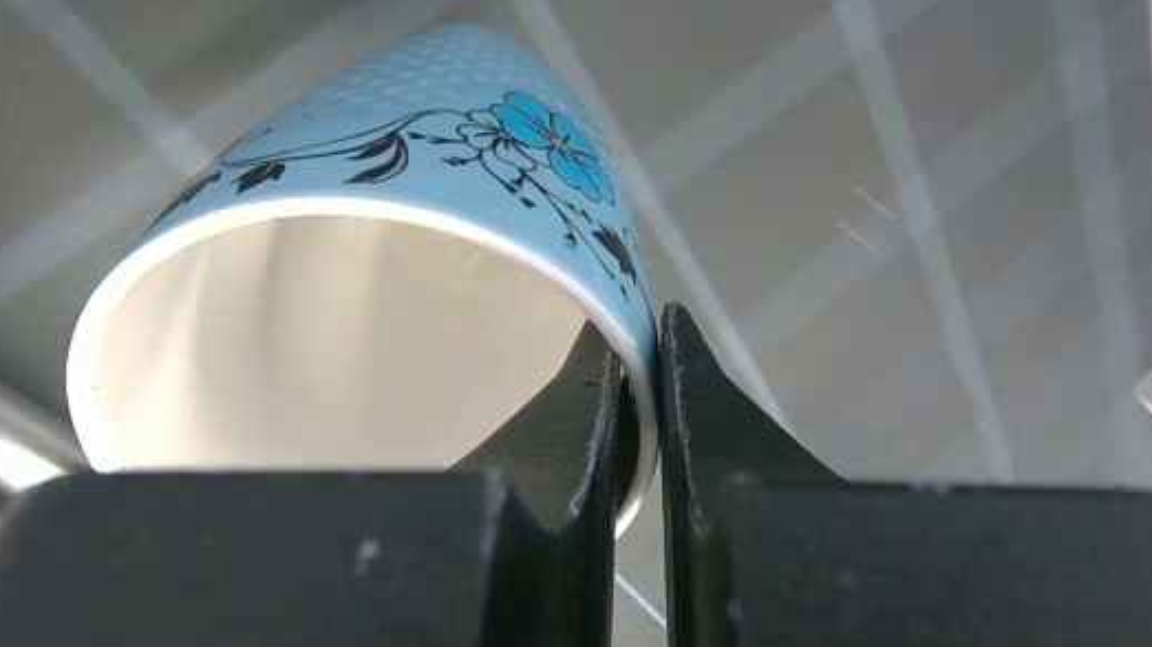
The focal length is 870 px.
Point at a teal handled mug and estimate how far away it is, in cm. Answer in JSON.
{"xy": [382, 270], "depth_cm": 17.1}
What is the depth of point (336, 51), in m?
0.257
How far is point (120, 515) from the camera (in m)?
0.034
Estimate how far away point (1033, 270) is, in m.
0.477
